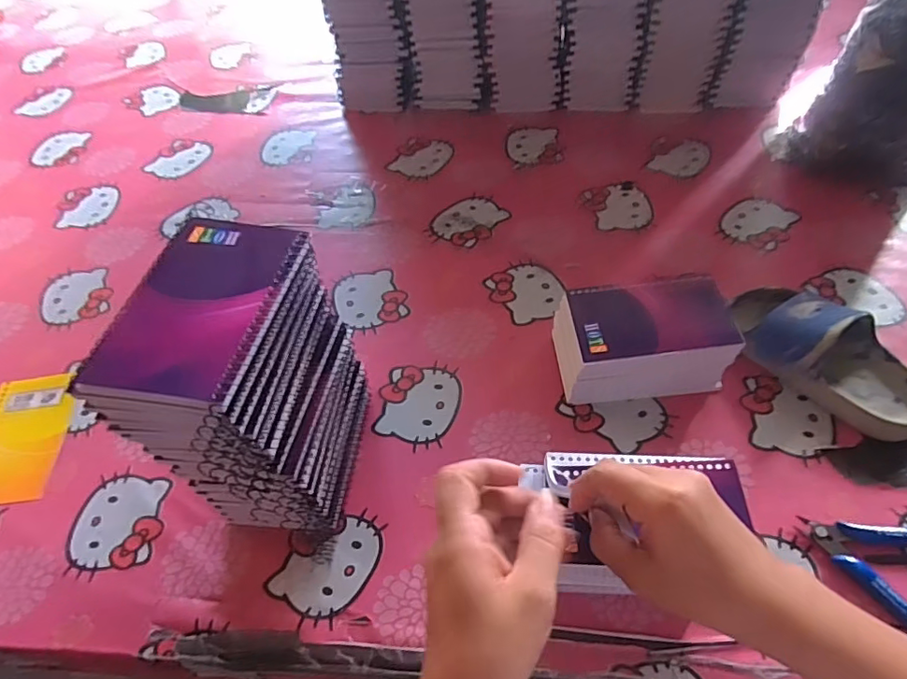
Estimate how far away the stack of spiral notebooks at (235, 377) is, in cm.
37.9
